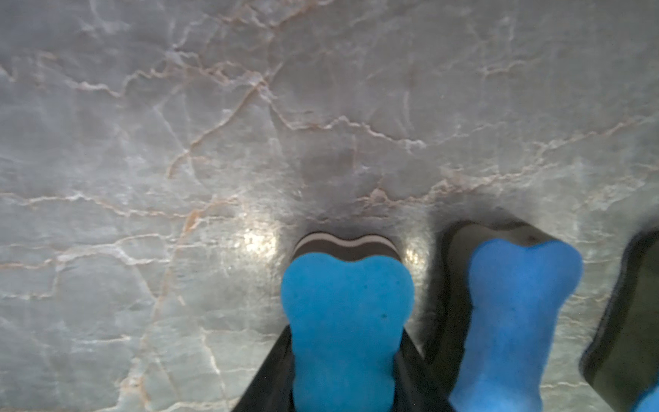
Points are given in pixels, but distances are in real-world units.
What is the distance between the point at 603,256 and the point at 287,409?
128 millimetres

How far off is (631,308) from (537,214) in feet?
0.173

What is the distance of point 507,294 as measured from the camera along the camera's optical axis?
8.1 cm

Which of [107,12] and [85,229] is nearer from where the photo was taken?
[107,12]

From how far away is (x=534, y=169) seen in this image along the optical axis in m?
0.088

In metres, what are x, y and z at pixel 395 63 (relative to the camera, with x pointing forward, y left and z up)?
(0.080, -0.022, 0.043)

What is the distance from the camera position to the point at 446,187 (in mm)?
91

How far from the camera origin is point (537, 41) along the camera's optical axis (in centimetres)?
7.7

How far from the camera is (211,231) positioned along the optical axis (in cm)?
9.9

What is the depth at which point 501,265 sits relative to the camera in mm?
78

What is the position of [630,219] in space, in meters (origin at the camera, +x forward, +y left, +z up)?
(0.092, -0.114, -0.005)

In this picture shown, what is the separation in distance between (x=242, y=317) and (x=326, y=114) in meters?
0.083

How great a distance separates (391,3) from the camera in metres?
0.076

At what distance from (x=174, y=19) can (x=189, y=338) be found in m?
0.112

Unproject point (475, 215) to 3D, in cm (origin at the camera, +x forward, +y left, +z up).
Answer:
(9.3, -5.5, -0.3)

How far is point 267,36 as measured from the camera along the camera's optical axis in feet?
0.261

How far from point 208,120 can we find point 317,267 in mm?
59

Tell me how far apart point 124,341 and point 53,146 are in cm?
7.6

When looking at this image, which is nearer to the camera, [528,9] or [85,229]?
[528,9]

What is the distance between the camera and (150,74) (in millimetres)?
84

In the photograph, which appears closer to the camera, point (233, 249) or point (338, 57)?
point (338, 57)
